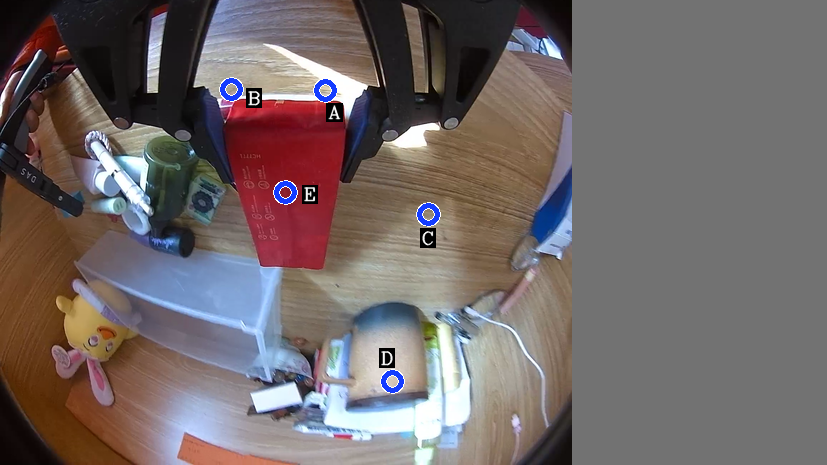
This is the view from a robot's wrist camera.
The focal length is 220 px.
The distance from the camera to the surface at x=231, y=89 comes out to 0.116 m.
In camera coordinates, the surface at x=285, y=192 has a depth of 0.111 m.
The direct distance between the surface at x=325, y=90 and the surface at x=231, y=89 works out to 0.059 m.
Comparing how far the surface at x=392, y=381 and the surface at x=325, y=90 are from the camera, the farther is the surface at x=392, y=381.
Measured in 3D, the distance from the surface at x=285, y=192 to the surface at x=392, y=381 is 0.181 m.
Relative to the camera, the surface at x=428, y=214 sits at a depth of 0.145 m.
